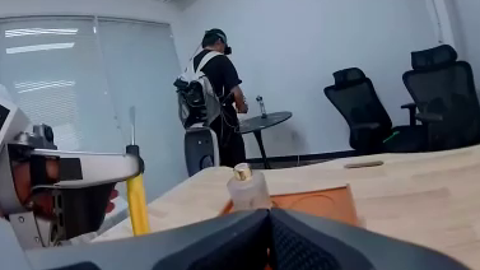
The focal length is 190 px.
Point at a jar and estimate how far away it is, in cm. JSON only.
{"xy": [246, 187], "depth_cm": 30.1}
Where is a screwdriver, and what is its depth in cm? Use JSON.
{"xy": [135, 203], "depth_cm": 15.7}
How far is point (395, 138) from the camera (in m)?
1.252
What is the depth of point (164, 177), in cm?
210.8
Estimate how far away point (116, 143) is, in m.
1.693
